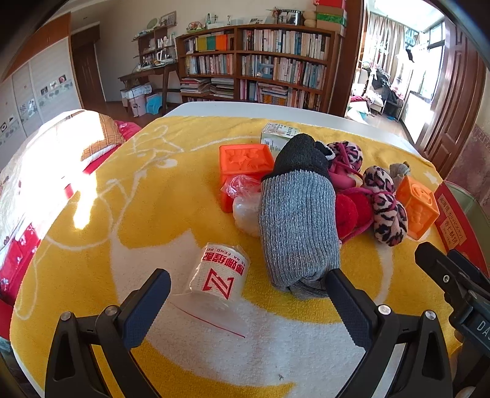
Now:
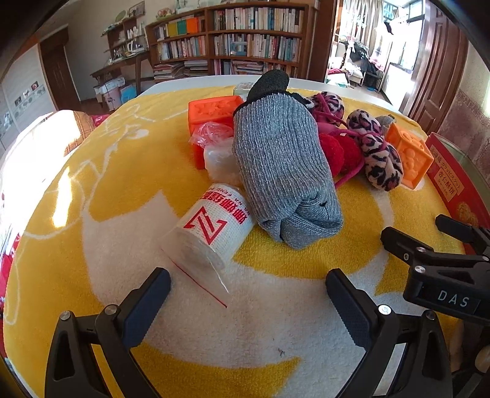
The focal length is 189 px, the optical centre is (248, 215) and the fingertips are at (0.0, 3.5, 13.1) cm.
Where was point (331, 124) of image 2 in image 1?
[349, 177]
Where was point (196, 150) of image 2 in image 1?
[225, 198]
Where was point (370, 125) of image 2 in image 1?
[383, 184]
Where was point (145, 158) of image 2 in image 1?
[175, 191]
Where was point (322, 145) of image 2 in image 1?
[336, 209]
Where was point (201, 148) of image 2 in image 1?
[231, 198]
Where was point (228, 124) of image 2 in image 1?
[256, 179]
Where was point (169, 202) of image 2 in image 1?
[197, 242]
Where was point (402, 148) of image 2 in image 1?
[411, 203]
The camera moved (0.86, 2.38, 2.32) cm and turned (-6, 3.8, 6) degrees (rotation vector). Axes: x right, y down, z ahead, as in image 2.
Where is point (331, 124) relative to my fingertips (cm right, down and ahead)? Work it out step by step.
Same point in image 1: (349, 177)
Lens distortion: too large to triangulate
Depth ~ 19.4 cm
Right of the camera ~ 10.1 cm
Down from the camera ~ -11.1 cm
Offset = (right, down, depth) - fingertips = (10.1, -11.1, 19.4) - (0.0, 3.5, 13.1) = (10.1, -14.6, 6.3) cm
Would the fingertips close on that exact spot? no
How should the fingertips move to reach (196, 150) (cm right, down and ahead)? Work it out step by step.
Same point in image 1: (225, 198)
Lens distortion: too large to triangulate
Depth ~ 15.3 cm
Right of the camera ~ -4.5 cm
Down from the camera ~ -5.6 cm
Offset = (right, down, depth) - fingertips = (-4.5, -5.6, 15.3) - (0.0, 3.5, 13.1) = (-4.5, -9.1, 2.2) cm
Would the fingertips close on that exact spot? no
